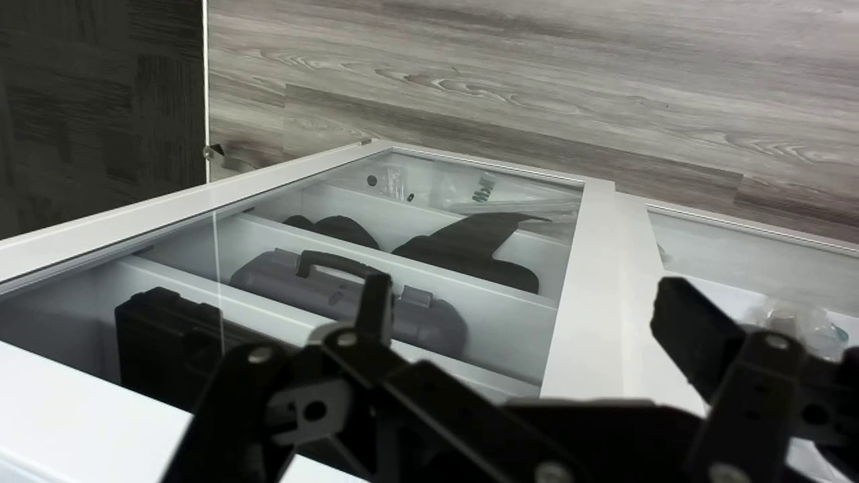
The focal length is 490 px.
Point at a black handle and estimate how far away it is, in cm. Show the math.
Pixel: (320, 259)
Endpoints: (299, 263), (366, 265)
Size in pixels = √((366 − 299)² + (265 − 263)²) = 67 px
Real size ≈ 10.0 cm
Depth = focal length × real size / size in pixels = 490 × 10.0 / 67 = 73.1 cm
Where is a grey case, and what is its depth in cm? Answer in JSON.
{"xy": [282, 276], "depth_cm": 69.8}
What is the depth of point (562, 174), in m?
1.241
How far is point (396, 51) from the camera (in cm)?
135.7
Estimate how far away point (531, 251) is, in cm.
92.6
